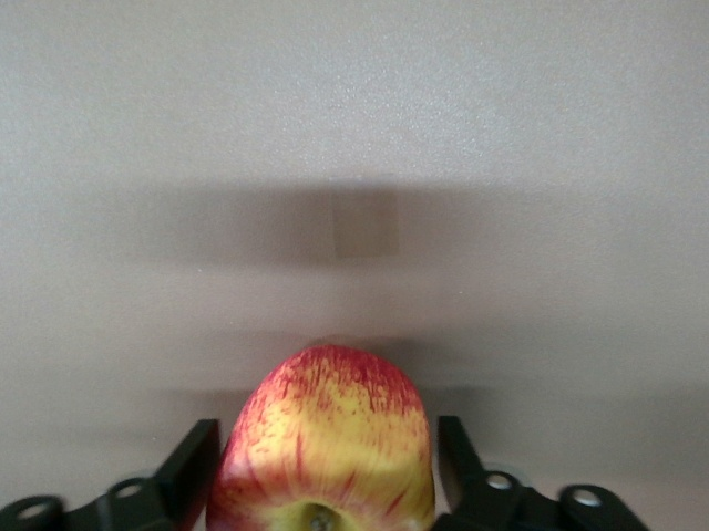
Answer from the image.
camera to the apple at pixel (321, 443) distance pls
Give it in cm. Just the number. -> 11.0
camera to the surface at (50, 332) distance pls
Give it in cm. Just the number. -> 16.4
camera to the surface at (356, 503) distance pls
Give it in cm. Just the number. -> 10.9
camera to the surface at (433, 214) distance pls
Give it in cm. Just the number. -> 15.1
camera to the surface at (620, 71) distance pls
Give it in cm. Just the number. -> 13.8
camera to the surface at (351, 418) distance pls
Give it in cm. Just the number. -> 11.8
